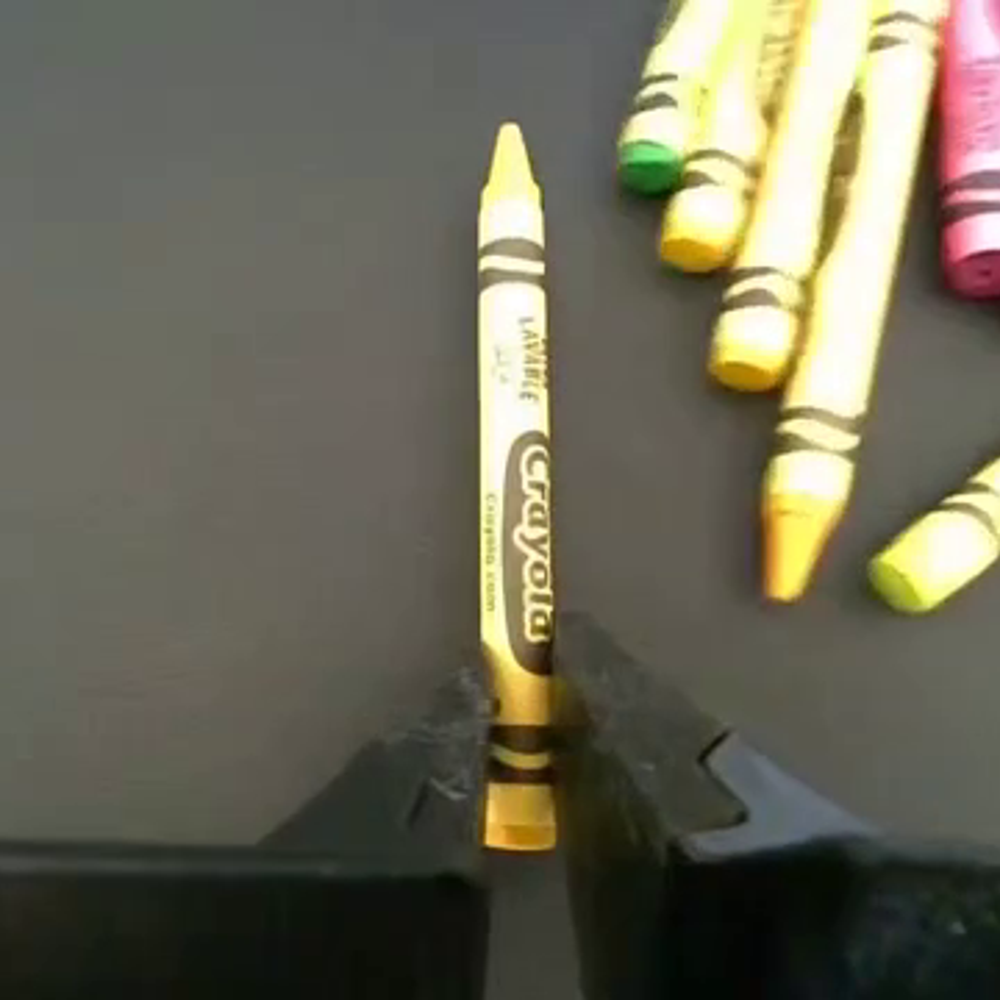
I need the length of the yellow crayon at pixel (515, 476). Answer in mm.
94 mm

At what distance from the camera does the yellow crayon at pixel (515, 476) appear in mm?
107 mm

